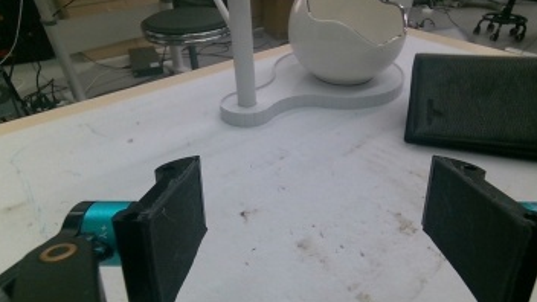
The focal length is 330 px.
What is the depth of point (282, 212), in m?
0.246
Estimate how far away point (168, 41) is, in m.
1.057
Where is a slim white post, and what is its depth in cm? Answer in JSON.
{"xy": [243, 51], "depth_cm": 31.7}
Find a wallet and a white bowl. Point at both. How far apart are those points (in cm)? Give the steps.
Wallet: at (507, 106), depth: about 30.3 cm
White bowl: at (347, 31), depth: about 32.8 cm
Offset across the image: about 16.4 cm
Depth offset = 32.8 - 30.3 = 2.5 cm
Straight-line distance = sqrt(offset across the image^2 + depth offset^2) = sqrt(16.4^2 + 2.5^2) = 16.6 cm
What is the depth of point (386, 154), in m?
0.305
